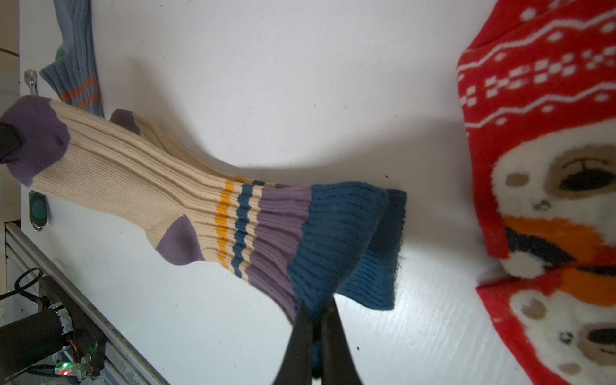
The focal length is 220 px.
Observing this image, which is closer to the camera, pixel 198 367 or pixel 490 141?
pixel 490 141

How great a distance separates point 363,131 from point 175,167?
0.156 metres

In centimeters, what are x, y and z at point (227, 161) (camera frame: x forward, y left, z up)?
(18.4, 7.0, 2.3)

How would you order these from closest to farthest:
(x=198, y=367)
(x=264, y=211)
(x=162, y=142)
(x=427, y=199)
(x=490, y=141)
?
(x=490, y=141), (x=427, y=199), (x=264, y=211), (x=162, y=142), (x=198, y=367)

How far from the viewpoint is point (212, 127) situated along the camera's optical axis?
18.9 centimetres

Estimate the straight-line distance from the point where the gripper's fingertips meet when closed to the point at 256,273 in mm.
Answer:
73

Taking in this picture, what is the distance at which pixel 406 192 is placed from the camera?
0.133 metres

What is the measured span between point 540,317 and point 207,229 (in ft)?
0.714

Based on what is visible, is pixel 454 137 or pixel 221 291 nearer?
pixel 454 137

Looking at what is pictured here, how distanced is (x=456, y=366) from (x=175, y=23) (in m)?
0.330

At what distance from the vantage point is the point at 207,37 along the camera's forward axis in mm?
184

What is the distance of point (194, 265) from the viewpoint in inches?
8.38

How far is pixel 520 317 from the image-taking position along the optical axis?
110 mm

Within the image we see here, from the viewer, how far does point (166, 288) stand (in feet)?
0.776

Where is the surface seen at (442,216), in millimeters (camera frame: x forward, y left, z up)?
(126, -78, -14)

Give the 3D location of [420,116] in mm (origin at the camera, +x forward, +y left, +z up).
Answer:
(125, -64, 40)

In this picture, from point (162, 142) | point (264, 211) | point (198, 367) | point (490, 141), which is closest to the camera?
point (490, 141)

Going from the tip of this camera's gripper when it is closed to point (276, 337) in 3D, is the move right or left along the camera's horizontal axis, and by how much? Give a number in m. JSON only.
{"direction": "left", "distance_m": 0.029}

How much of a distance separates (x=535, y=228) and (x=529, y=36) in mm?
80

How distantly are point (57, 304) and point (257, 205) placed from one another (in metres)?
0.439

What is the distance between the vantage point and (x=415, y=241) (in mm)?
134

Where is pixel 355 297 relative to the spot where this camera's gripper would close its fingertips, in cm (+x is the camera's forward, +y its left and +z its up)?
(5.2, -3.1, -1.8)

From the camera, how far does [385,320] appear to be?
0.145m

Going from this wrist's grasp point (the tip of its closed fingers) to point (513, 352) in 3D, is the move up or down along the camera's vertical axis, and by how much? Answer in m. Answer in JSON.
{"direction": "down", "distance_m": 0.029}

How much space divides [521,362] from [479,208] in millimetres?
79

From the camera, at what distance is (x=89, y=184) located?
7.55 inches

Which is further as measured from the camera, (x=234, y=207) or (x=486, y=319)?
(x=234, y=207)
